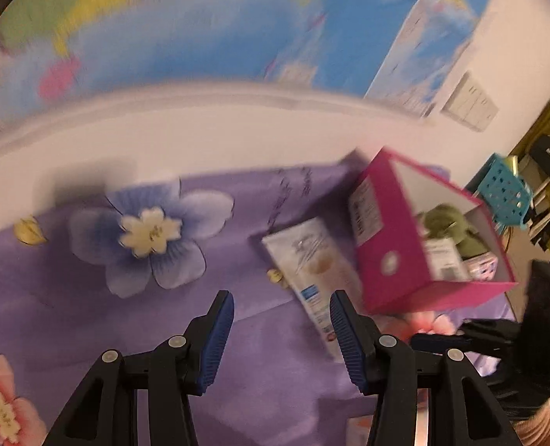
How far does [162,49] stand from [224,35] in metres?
0.043

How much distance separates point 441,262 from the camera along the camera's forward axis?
0.777 ft

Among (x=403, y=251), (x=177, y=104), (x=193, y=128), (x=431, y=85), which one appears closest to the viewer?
(x=177, y=104)

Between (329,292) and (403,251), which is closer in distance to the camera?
(403,251)

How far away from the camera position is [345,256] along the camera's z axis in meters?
0.277

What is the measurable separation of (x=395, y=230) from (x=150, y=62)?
0.258 meters

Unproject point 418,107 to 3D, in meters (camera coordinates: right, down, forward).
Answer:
(0.194, -0.161, 0.257)

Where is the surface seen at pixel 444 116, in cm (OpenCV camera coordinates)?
(27.5, -17.9, 29.1)

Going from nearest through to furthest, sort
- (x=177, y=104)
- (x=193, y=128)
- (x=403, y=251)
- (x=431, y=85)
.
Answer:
(x=177, y=104) < (x=193, y=128) < (x=403, y=251) < (x=431, y=85)

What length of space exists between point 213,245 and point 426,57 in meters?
0.330

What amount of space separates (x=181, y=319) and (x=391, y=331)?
233mm

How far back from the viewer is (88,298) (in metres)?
0.181

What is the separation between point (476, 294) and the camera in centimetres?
22.4

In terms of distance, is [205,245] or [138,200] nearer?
[138,200]

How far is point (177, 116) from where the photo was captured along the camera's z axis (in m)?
0.162

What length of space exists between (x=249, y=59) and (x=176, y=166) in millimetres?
113

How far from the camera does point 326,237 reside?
0.928 feet

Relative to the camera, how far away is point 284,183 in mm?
250

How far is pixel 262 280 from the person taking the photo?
239mm

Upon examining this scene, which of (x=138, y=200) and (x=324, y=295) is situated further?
(x=324, y=295)

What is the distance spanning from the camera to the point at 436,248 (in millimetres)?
252

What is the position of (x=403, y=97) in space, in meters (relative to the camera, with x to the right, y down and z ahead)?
(0.154, -0.156, 0.232)

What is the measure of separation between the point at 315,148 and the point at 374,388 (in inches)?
9.63
